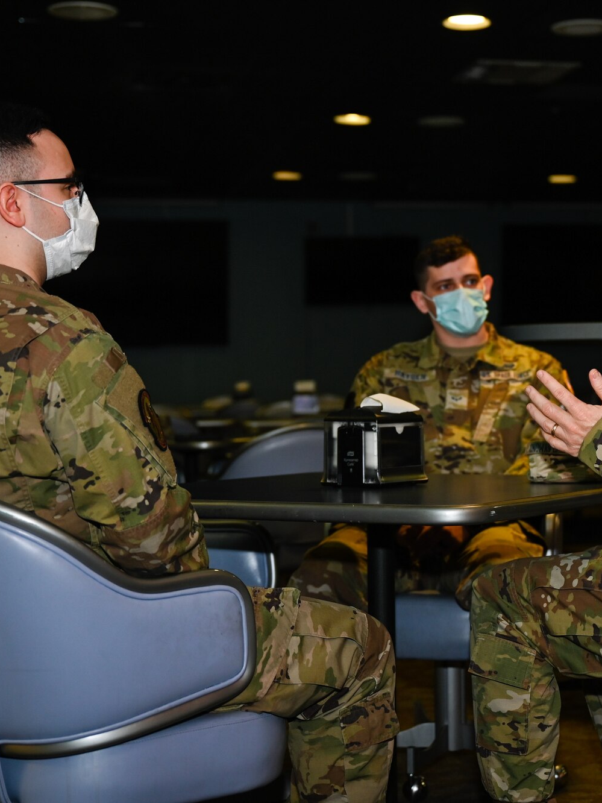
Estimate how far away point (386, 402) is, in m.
2.205
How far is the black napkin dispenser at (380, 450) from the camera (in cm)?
210.5
